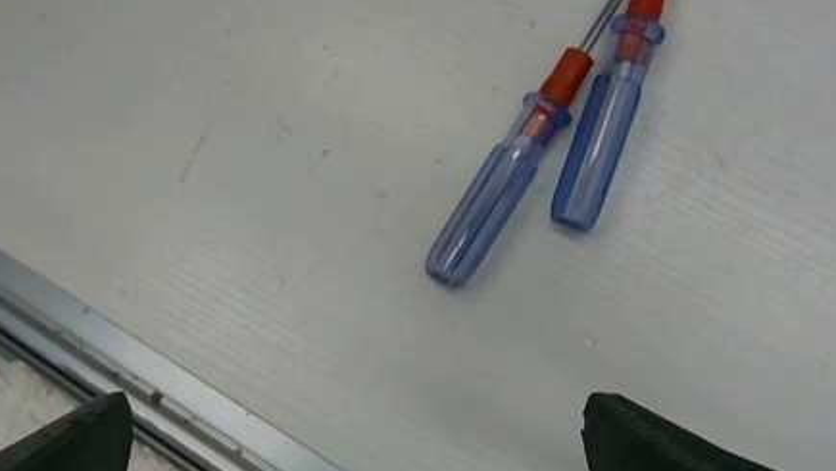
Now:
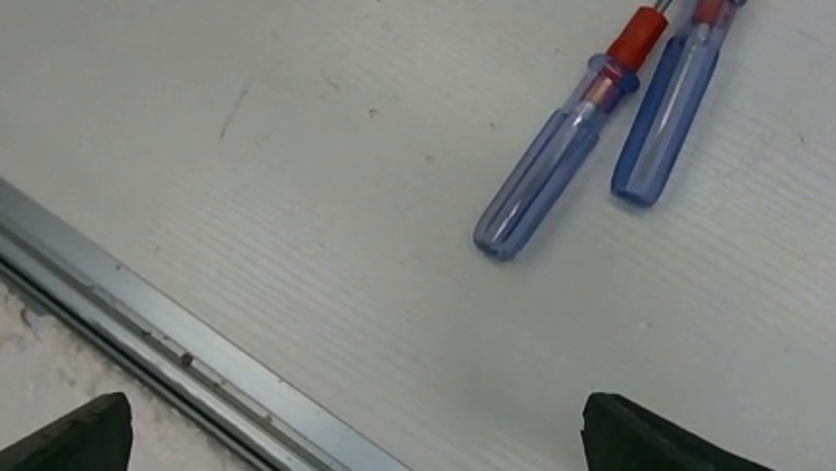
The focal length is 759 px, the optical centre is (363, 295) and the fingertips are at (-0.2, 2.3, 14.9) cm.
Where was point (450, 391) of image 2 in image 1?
[412, 415]
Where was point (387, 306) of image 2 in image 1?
[347, 337]
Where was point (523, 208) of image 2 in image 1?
[471, 238]
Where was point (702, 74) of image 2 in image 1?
[627, 107]
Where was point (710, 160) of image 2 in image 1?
[640, 185]
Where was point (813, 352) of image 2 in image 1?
[745, 360]
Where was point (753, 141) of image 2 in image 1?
[677, 166]
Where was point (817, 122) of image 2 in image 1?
[734, 147]
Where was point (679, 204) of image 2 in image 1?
[614, 227]
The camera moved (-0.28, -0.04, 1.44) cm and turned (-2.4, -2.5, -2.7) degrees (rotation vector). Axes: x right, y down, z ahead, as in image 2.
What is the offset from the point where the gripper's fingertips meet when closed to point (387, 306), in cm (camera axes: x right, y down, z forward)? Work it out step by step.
Match in image 1: (347, 337)
Lens distortion: small
Corrected for the turn = (347, 337) rotated by (2.4, 2.5, 2.7) degrees = (379, 305)
Parallax in x = 379 - 387 = -8 px, too small to triangulate
Estimated depth ~ 30.4 cm
Right of the camera = (x - centre x) * depth / focal length = (387 - 363) * 30.4 / 759 = 1.0 cm
Down from the camera = (y - centre y) * depth / focal length = (306 - 295) * 30.4 / 759 = 0.4 cm
Offset = (right, down, depth) - fingertips = (1.0, 0.4, 30.4) - (-0.2, 2.3, 14.9) = (1.2, -1.9, 15.5) cm
Is that point where the fingertips would close? no
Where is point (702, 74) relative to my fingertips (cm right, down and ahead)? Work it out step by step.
Match in image 1: (627, 107)
Lens distortion: small, but the shift is too small to rely on once the turn is undone
Estimated depth ~ 25.4 cm
Right of the camera ~ 11.5 cm
Down from the camera ~ -7.5 cm
Offset = (right, down, depth) - fingertips = (11.5, -7.5, 25.4) - (-0.2, 2.3, 14.9) = (11.7, -9.8, 10.5) cm
Is that point where the fingertips would close? no
